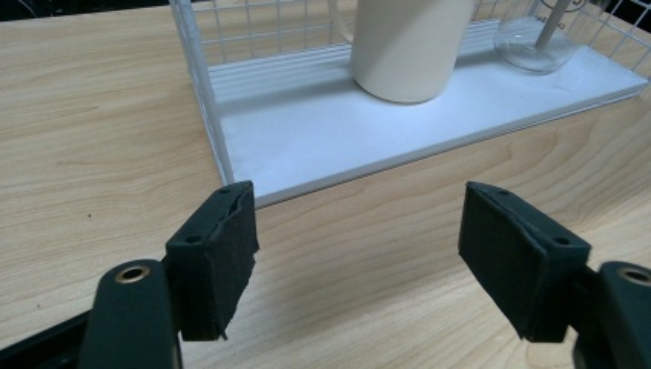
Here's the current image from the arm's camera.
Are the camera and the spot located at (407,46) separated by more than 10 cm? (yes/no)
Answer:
Yes.
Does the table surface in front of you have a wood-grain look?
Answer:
Yes, it does
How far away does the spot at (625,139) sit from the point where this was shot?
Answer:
Roughly 28.3 cm.
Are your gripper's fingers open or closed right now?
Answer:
The gripper's fingers are open, with nothing between them.
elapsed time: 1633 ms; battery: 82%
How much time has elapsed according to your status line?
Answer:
1633 ms
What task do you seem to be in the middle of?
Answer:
Reaching toward items on a rack
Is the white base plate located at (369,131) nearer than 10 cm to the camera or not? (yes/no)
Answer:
No.
